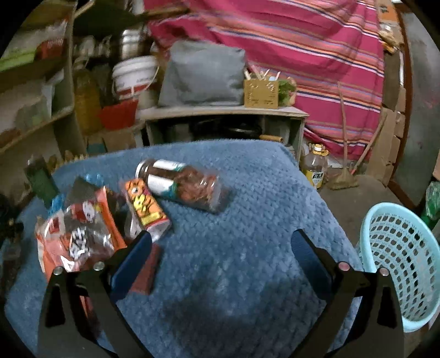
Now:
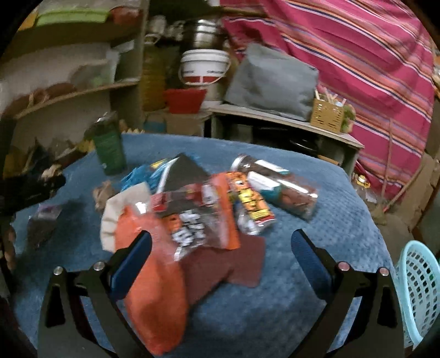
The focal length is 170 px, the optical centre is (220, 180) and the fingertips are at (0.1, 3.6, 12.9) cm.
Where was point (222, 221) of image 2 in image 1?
[105, 232]
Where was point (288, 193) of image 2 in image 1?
[186, 189]
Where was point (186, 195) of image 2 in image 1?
[72, 215]
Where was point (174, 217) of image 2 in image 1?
[69, 235]
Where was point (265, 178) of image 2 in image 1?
[161, 179]
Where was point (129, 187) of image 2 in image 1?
[50, 216]
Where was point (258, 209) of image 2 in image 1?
[149, 214]
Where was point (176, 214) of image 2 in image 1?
[70, 233]
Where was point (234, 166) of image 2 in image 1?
[137, 173]
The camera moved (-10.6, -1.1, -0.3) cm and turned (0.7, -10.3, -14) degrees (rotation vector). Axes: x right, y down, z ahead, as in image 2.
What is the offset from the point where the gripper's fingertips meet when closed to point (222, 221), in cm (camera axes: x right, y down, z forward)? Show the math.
Same point in image 1: (105, 232)
Lens distortion: too large to triangulate
Estimated depth ≈ 16.6 cm
Right of the camera = (x - centre x) · depth / focal length = (222 - 220) · 16.6 / 170 = 0.2 cm
Down from the camera = (y - centre y) · depth / focal length = (221 - 180) · 16.6 / 170 = 4.0 cm
From the fingertips = (right, down, depth) - fingertips = (0.2, 4.0, 16.6) - (0.1, 3.6, 12.9) = (0.1, 0.4, 3.7) cm
Between the fingers? no
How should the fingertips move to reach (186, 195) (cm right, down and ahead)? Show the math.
Same point in image 1: (72, 215)
Lens distortion: too large to triangulate
Estimated depth ≈ 15.5 cm
Right of the camera = (x - centre x) · depth / focal length = (186 - 220) · 15.5 / 170 = -3.1 cm
Down from the camera = (y - centre y) · depth / focal length = (195 - 180) · 15.5 / 170 = 1.4 cm
From the fingertips = (right, down, depth) - fingertips = (-3.1, 1.4, 15.5) - (0.1, 3.6, 12.9) = (-3.2, -2.2, 2.6) cm
Between the fingers? no
